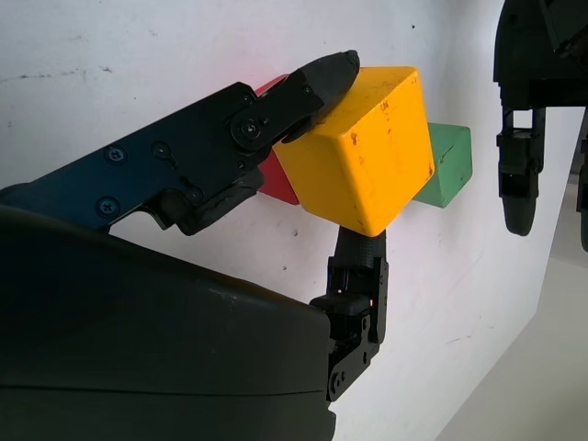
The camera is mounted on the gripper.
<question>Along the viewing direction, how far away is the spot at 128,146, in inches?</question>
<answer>3 in</answer>
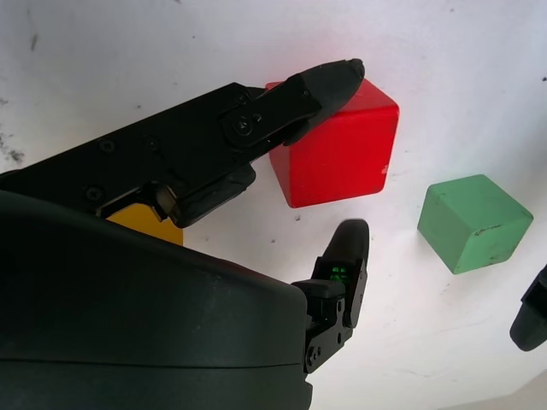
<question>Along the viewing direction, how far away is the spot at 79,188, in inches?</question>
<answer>3 in</answer>
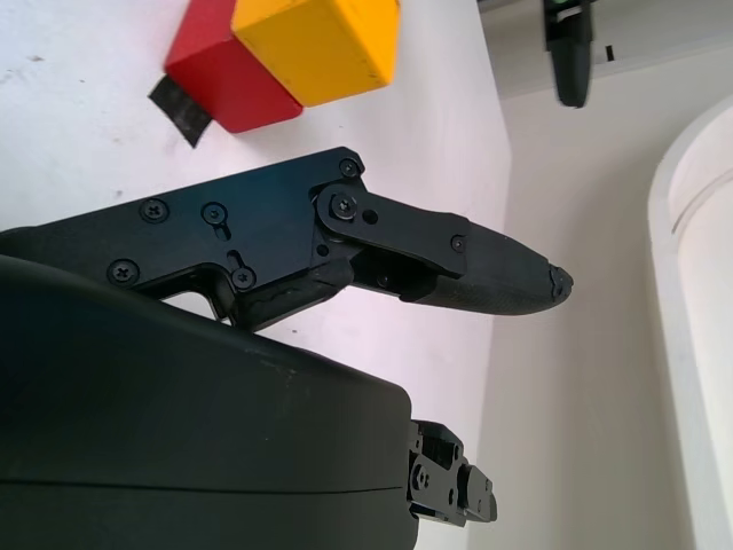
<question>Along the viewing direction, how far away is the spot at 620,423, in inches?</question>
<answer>36 in</answer>
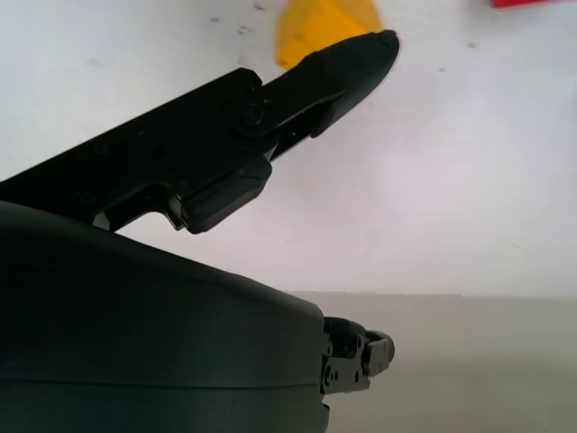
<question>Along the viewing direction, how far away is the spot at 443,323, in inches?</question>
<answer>44 in</answer>
